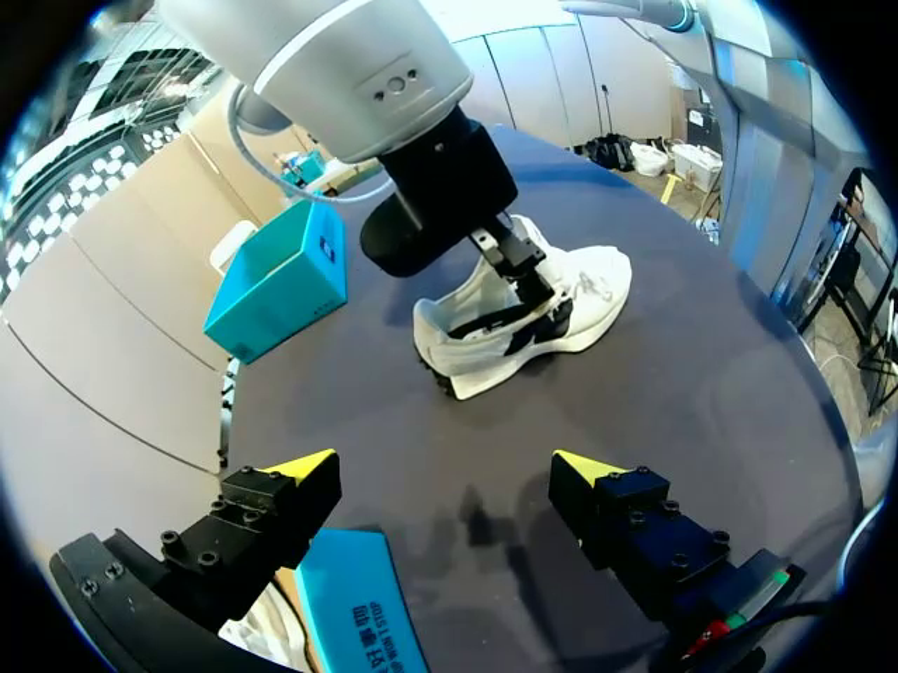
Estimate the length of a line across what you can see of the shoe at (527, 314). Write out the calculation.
Actual span ≈ 14.0 cm
Edges: (478, 260), (560, 351)
Span in pixels = sqrt((560 - 478)^2 + (351 - 260)^2) = 122 px
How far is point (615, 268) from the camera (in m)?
0.296
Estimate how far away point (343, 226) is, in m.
0.744
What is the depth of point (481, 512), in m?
0.270
